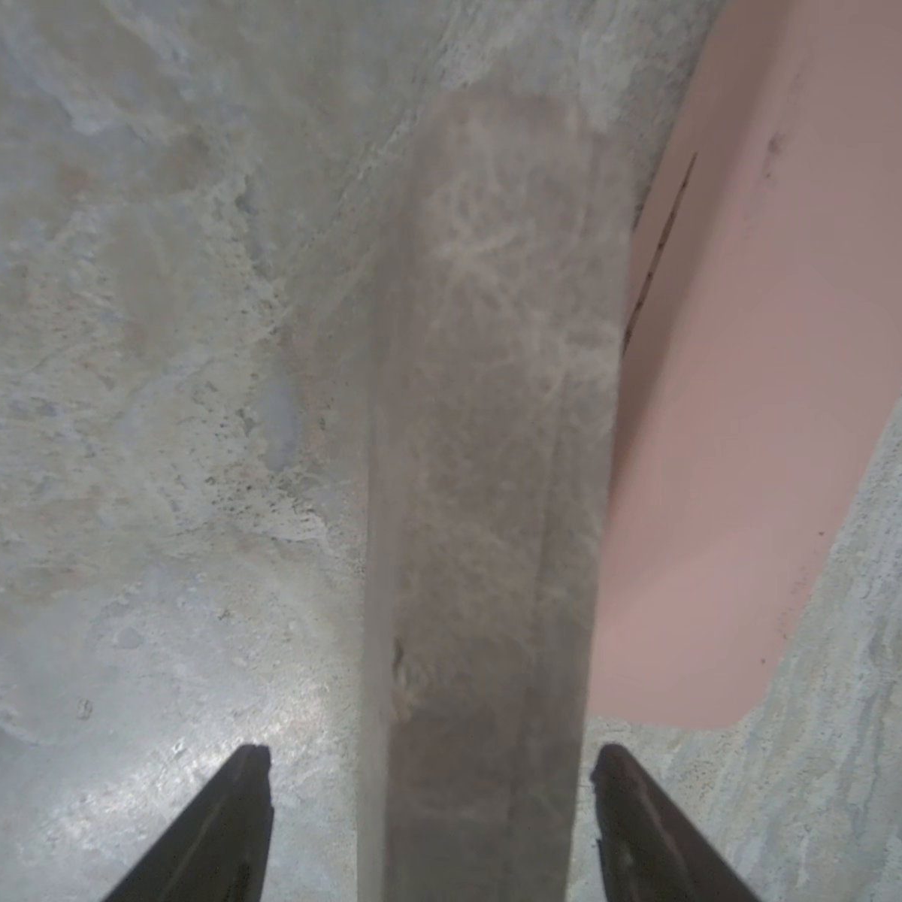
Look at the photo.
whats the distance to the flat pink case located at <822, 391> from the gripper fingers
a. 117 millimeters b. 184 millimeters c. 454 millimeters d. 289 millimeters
a.
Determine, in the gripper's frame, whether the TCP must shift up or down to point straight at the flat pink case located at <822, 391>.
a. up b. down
a.
